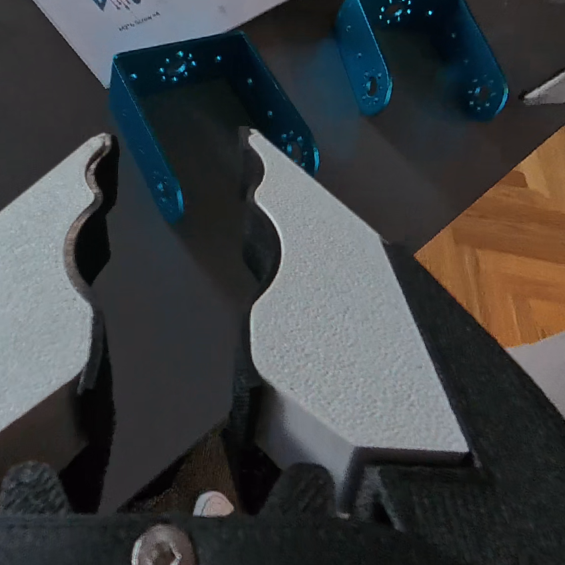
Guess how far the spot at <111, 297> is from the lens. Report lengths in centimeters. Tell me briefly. It's 16.8 centimeters away.
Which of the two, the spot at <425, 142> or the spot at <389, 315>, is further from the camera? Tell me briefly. The spot at <425, 142> is farther.
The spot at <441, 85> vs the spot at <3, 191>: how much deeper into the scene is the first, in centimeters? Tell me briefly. Approximately 9.1 centimeters.
